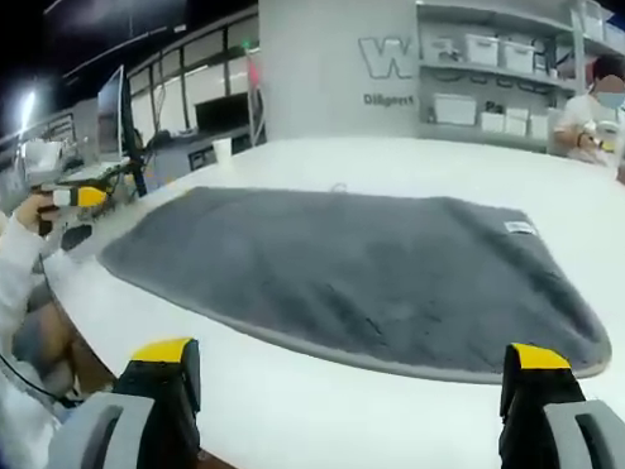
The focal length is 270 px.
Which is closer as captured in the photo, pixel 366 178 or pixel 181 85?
pixel 366 178

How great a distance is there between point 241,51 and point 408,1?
237.1 centimetres

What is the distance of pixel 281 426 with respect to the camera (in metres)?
0.144

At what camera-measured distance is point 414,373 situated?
0.540 feet

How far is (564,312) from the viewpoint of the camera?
159 mm

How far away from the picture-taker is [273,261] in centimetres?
31.2

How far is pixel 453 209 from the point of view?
1.238ft

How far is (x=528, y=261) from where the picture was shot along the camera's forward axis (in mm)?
232

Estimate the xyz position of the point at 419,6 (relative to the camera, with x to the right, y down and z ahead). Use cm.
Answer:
(80.1, -185.2, 144.5)

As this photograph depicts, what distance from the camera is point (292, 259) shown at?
0.312m

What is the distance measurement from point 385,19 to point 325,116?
1.298 m

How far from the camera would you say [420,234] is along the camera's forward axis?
0.327m

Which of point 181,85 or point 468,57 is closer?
point 468,57

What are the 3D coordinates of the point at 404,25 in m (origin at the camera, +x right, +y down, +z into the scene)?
(0.862, -2.121, 1.980)

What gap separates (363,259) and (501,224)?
0.222 m

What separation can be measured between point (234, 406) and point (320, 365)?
7.4 centimetres

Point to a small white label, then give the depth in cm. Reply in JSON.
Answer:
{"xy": [519, 226], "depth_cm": 30.9}
